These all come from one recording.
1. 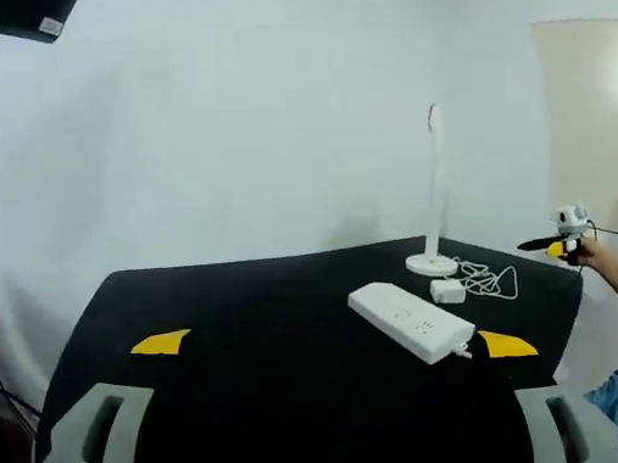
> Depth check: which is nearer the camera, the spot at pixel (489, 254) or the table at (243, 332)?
Checking the spot at pixel (489, 254) against the table at (243, 332), the one with less depth is the table at (243, 332).
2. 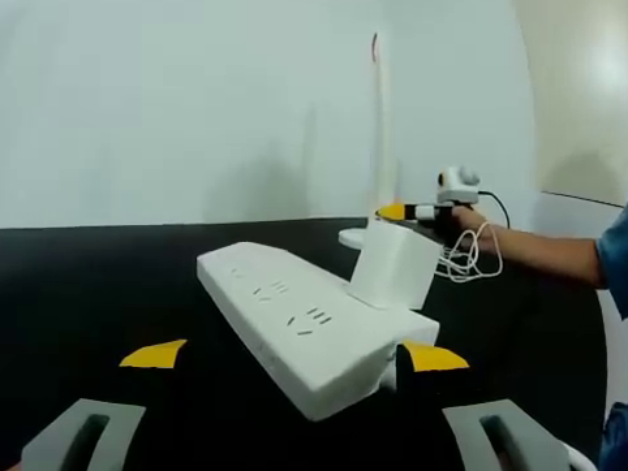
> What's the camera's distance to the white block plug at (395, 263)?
The distance between the camera and the white block plug at (395, 263) comes out to 17.5 cm.
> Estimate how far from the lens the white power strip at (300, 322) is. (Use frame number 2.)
The distance between the camera and the white power strip at (300, 322) comes out to 15.8 cm.
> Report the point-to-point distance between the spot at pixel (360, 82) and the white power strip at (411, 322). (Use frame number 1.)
The distance from the spot at pixel (360, 82) to the white power strip at (411, 322) is 75.5 cm.
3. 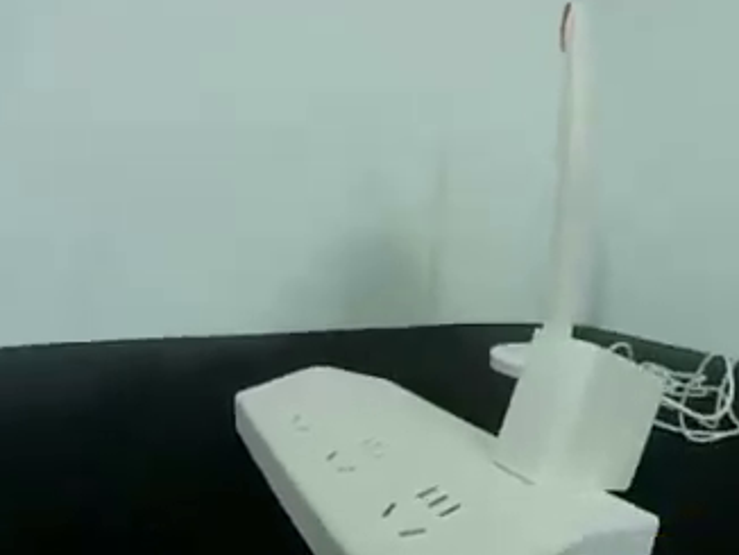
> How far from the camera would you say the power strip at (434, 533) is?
The distance between the camera and the power strip at (434, 533) comes out to 13.1 cm.
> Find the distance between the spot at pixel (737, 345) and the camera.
The camera sees the spot at pixel (737, 345) at a depth of 60.9 cm.
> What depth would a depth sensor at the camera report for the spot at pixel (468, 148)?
The estimated depth of the spot at pixel (468, 148) from the camera is 74.6 cm.
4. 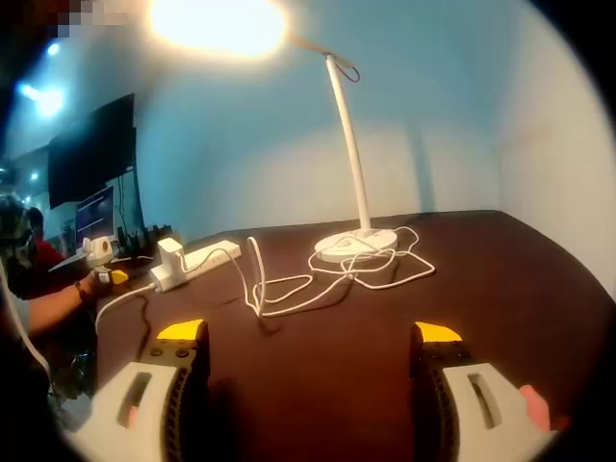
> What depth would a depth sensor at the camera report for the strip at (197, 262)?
From the lens, the strip at (197, 262) is about 34.4 cm away.
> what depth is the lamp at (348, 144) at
The z-distance from the camera to the lamp at (348, 144) is 33.0 cm.
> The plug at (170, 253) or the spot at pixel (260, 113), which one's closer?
In the depth comparison of the spot at pixel (260, 113) and the plug at (170, 253), the closer one is the plug at (170, 253).
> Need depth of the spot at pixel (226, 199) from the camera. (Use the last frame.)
The z-distance from the camera to the spot at pixel (226, 199) is 93.0 cm.
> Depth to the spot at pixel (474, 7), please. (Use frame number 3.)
The distance from the camera to the spot at pixel (474, 7) is 71.7 cm.
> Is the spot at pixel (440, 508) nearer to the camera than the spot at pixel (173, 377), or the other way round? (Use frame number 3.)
Between the spot at pixel (440, 508) and the spot at pixel (173, 377), the nearer to the camera turns out to be the spot at pixel (440, 508).
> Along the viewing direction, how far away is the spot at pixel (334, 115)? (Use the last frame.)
From the lens, the spot at pixel (334, 115) is about 57.5 cm away.
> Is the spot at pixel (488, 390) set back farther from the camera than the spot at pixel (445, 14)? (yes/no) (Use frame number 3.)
No
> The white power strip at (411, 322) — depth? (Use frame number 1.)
The white power strip at (411, 322) has a depth from the camera of 33.4 cm.
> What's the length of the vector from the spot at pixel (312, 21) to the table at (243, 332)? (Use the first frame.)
A string stretched from the spot at pixel (312, 21) to the table at (243, 332) would measure 85.3 cm.
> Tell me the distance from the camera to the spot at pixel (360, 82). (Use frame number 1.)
Looking through the camera, the spot at pixel (360, 82) is about 74.6 cm away.
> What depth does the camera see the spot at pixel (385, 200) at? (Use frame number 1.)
The range from the camera to the spot at pixel (385, 200) is 90.3 cm.
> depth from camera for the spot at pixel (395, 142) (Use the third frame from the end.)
The distance between the lens and the spot at pixel (395, 142) is 91.6 cm.
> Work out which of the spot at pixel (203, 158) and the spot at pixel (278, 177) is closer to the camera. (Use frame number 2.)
Of the spot at pixel (203, 158) and the spot at pixel (278, 177), the camera is closer to the spot at pixel (203, 158).
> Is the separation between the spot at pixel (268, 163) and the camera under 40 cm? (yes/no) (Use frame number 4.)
No
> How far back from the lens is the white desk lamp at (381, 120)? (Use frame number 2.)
The white desk lamp at (381, 120) appears at a camera distance of 50.0 cm.
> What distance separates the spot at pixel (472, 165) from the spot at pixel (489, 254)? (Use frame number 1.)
The actual distance between the spot at pixel (472, 165) and the spot at pixel (489, 254) is close to 36.7 cm.
